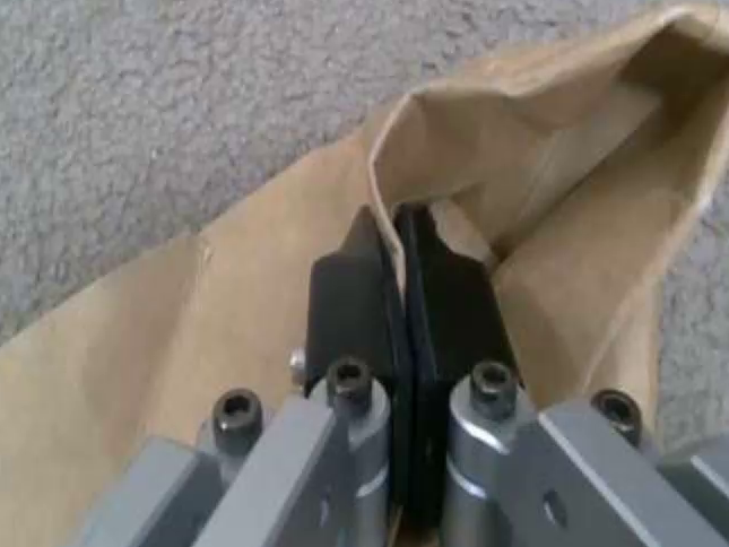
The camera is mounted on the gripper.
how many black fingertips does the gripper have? two fingertips
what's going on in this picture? a gripper with black fingertips is pinching the edge of an open brown paper bag lying on a grey carpet.
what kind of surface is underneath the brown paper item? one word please carpet
Point 10,422 is how far from the camera? 4.9 in, roughly.
